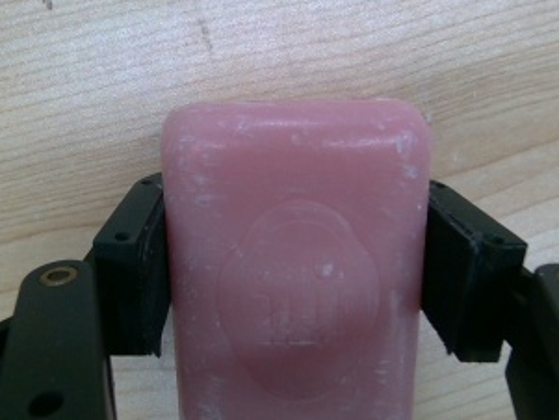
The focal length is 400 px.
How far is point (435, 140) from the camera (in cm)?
10.2
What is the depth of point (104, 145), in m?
0.10
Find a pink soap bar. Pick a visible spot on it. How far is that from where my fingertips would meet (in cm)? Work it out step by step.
Where the fingertips would meet: pixel (283, 204), depth ~ 11.2 cm
Pink soap bar: pixel (294, 177), depth ~ 7.1 cm
Forward = object depth - fingertip depth = 7.1 - 11.2 = -4.1 cm
Right of the fingertips ~ -0.2 cm
Down from the fingertips ~ -0.5 cm
Distance = sqrt(forward**2 + right**2 + down**2) = sqrt((-4.1)**2 + (-0.2)**2 + (-0.5)**2) = 4.1 cm
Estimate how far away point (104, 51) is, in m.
0.10
